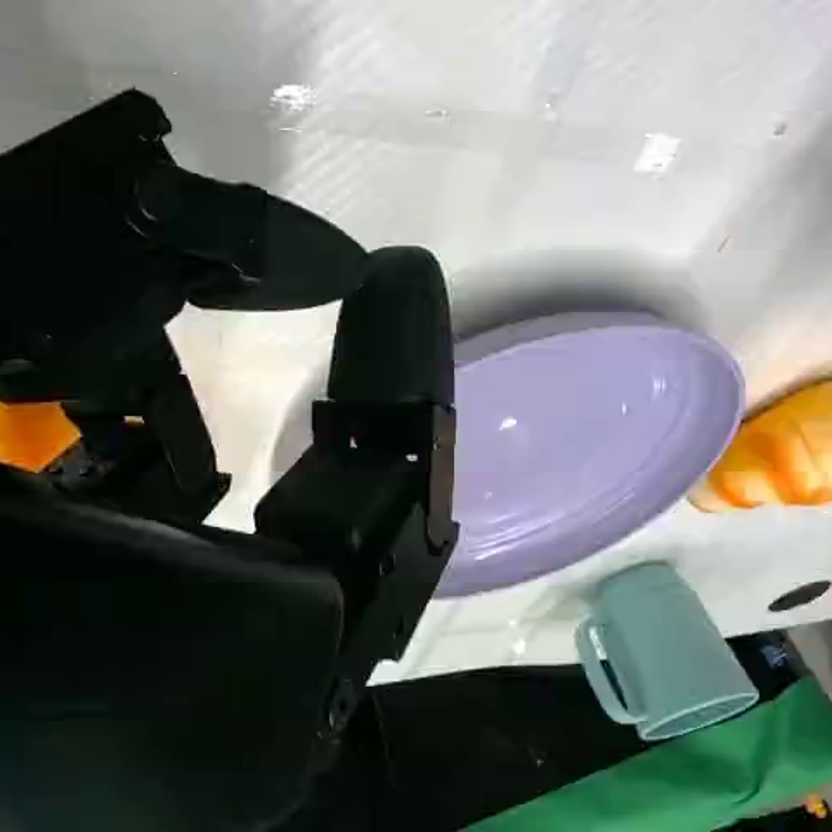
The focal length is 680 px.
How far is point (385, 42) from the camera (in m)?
0.16
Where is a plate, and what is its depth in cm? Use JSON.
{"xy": [583, 442], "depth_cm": 31.0}
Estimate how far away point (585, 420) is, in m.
0.30
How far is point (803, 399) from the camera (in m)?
0.32
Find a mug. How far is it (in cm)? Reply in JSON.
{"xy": [661, 650], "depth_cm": 41.2}
